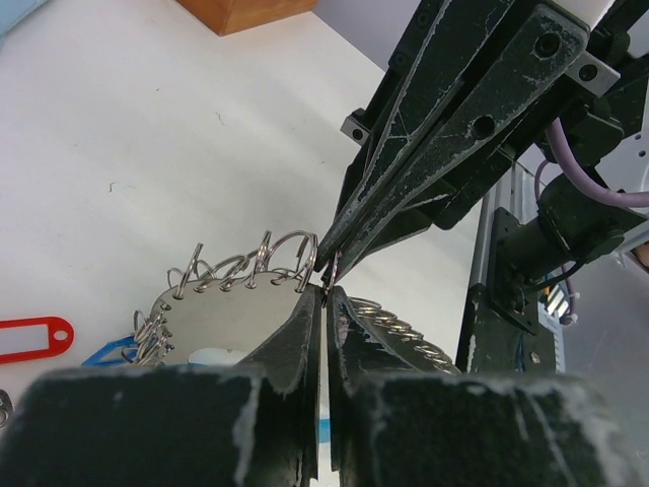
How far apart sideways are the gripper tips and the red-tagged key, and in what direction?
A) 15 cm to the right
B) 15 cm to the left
B
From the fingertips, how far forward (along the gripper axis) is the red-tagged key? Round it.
1 cm
